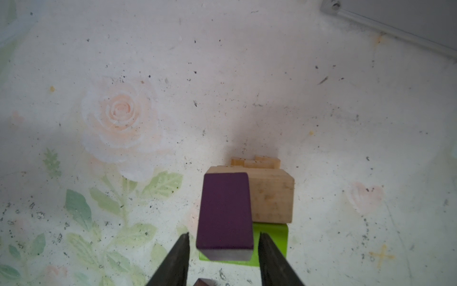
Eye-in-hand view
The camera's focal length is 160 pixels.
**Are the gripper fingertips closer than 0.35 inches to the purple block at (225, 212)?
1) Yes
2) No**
2

